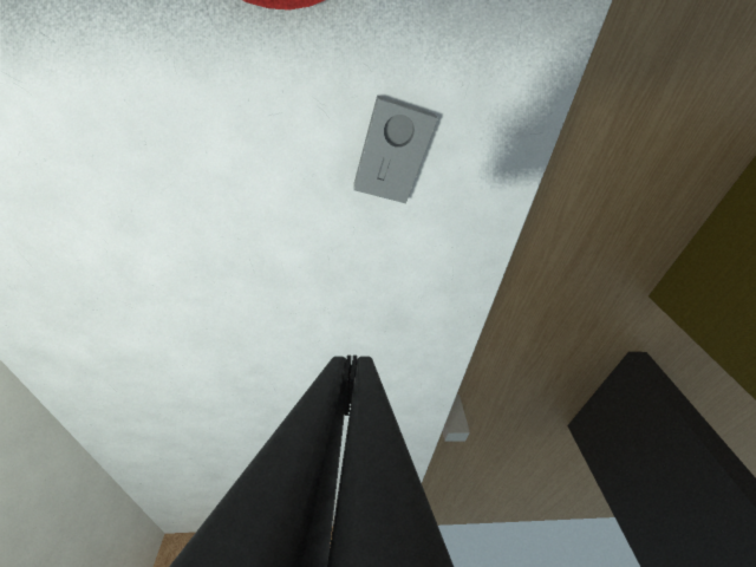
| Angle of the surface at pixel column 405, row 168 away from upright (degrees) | 90° |
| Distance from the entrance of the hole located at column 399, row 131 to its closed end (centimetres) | 0.9cm |
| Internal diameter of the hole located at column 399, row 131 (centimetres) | 2.7cm |
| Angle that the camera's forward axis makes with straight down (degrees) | 39° |
